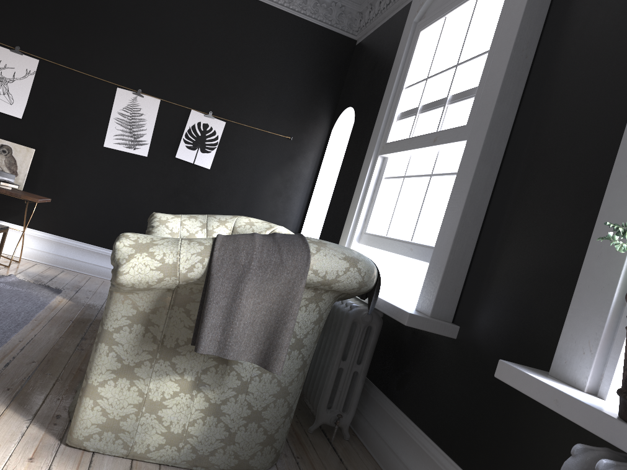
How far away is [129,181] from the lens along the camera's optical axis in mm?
6120

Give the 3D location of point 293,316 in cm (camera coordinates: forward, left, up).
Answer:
(222, 8, -33)

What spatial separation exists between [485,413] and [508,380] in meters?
0.61

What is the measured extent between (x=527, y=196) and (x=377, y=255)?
82.4 inches

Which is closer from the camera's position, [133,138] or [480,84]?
[480,84]

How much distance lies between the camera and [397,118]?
432 cm

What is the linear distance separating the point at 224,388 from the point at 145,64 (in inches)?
185

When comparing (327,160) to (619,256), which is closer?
(619,256)

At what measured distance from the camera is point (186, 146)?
20.4 ft

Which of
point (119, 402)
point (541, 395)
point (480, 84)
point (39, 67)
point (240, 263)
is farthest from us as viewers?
point (39, 67)

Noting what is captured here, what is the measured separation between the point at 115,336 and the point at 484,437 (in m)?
1.64

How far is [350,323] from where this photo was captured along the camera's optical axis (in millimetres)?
3272

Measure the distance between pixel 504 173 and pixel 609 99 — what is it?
0.66m

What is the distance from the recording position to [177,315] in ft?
7.56

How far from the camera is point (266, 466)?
2589 mm

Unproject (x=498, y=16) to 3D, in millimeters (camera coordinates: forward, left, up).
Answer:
(3214, -1072, 1267)

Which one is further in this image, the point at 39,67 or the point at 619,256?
the point at 39,67

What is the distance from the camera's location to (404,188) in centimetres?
393

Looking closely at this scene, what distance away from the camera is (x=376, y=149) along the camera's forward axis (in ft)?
14.6

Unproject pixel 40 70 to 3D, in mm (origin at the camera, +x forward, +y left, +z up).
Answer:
(5822, 2873, 1733)

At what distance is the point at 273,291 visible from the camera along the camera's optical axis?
221 centimetres

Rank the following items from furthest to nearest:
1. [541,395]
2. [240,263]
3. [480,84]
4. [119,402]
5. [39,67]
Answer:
[39,67]
[480,84]
[119,402]
[240,263]
[541,395]

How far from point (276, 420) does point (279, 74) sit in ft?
15.6
